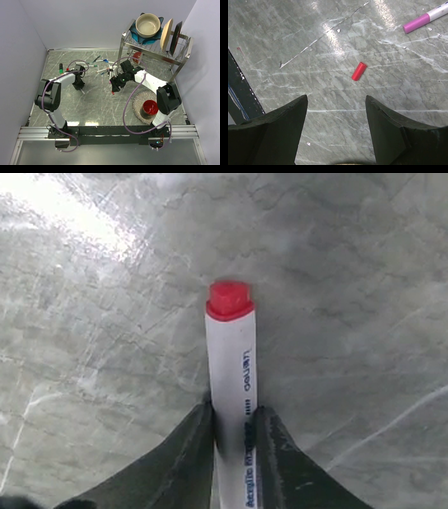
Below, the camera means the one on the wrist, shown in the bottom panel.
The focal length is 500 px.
* **tool tip to the white marker at (x=233, y=404):** 0.010 metres
